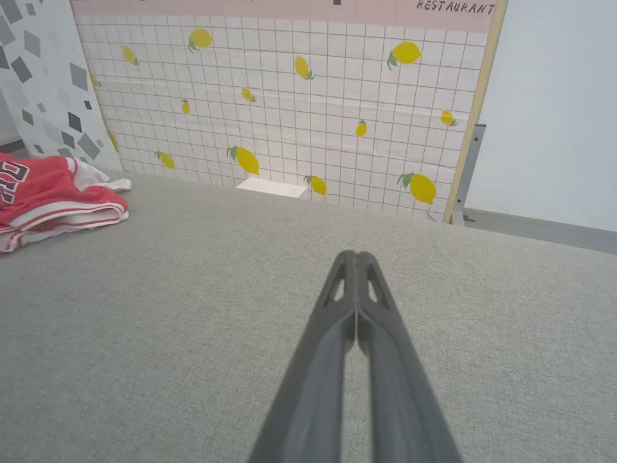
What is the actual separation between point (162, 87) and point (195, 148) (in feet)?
0.69

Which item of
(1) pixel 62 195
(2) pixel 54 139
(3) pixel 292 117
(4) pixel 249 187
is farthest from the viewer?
(2) pixel 54 139

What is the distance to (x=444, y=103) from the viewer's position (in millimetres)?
794

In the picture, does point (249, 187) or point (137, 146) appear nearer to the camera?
point (249, 187)

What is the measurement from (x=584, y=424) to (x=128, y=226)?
523 millimetres

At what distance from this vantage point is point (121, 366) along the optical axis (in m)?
0.27

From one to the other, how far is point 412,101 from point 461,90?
0.12 metres

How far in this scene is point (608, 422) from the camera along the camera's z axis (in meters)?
0.21

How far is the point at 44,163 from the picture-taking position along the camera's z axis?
1.421 ft

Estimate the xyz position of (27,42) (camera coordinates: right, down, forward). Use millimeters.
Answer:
(-987, -664, 1179)

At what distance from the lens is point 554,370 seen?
0.811ft

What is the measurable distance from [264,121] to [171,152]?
40.8cm

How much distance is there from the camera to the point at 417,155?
0.89 m

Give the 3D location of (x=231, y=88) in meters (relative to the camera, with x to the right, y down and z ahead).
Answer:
(-0.227, -0.435, 0.992)

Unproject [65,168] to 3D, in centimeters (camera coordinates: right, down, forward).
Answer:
(-31.8, -8.3, 45.1)

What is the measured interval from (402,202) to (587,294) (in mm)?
670

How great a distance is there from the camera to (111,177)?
24.67 inches

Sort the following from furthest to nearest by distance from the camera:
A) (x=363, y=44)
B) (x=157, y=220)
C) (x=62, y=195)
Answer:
(x=363, y=44)
(x=157, y=220)
(x=62, y=195)

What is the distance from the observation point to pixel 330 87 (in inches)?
34.76

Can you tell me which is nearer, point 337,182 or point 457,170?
point 457,170

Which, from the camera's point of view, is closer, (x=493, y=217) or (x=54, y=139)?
(x=493, y=217)

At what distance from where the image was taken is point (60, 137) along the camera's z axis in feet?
4.53

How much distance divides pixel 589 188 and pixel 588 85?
311 millimetres
